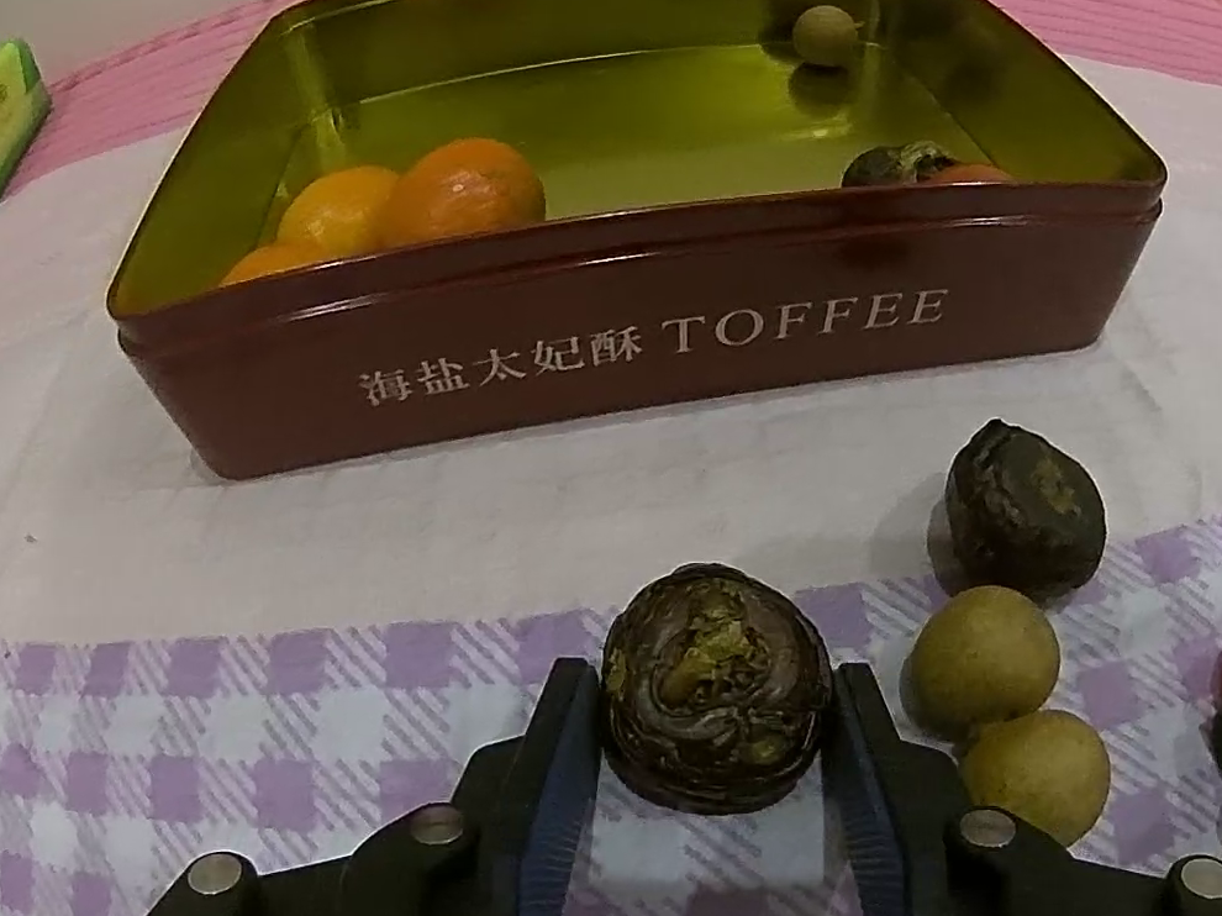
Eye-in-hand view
The breadth of the dark wrinkled passion fruit at (x=715, y=670) is about 3 centimeters.
